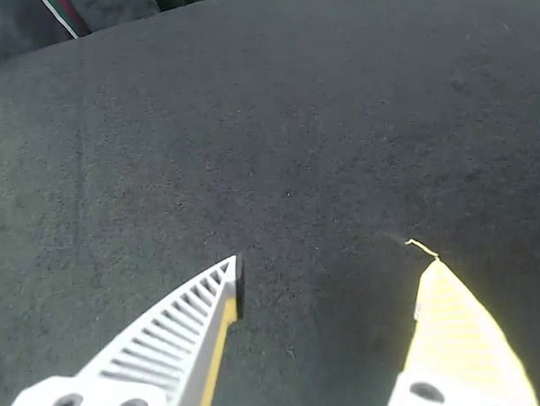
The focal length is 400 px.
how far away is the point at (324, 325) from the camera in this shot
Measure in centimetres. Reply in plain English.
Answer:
From the lens, the point at (324, 325) is about 21.1 centimetres away.
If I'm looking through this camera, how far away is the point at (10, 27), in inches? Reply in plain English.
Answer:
The estimated depth of the point at (10, 27) from the camera is 16.3 inches.
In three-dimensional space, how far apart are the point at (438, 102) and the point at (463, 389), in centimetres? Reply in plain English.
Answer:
The straight-line distance between the point at (438, 102) and the point at (463, 389) is 25.4 centimetres.
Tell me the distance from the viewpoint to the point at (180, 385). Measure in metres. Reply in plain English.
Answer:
The camera sees the point at (180, 385) at a depth of 0.079 metres.
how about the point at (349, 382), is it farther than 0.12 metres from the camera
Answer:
Yep.
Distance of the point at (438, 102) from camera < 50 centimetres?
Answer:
Yep.
